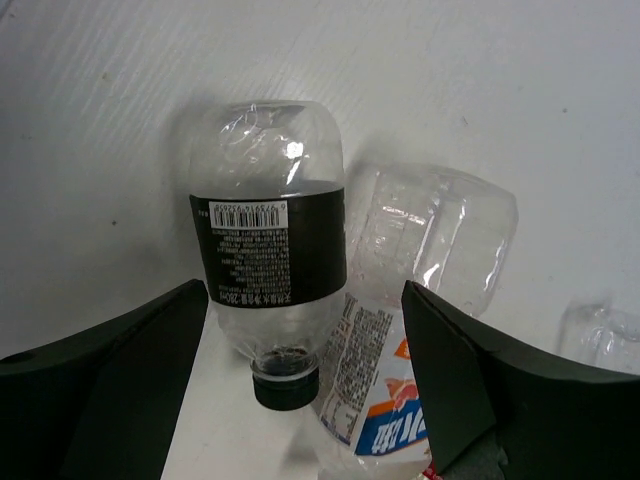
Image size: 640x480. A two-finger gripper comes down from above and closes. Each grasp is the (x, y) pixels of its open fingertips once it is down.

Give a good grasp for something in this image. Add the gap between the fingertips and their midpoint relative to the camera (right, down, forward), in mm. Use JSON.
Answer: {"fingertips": [[174, 275], [348, 248]], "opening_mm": 80, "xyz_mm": [-23, 7, 174]}

